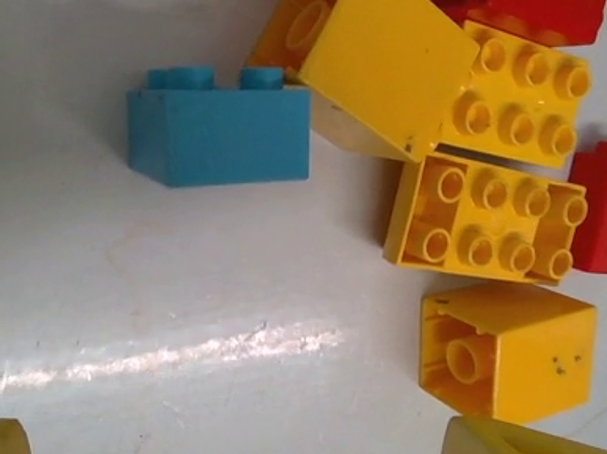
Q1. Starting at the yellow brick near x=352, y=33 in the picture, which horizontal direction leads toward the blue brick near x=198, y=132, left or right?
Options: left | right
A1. left

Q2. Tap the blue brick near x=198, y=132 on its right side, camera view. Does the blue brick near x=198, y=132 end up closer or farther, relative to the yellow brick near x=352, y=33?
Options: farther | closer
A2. farther

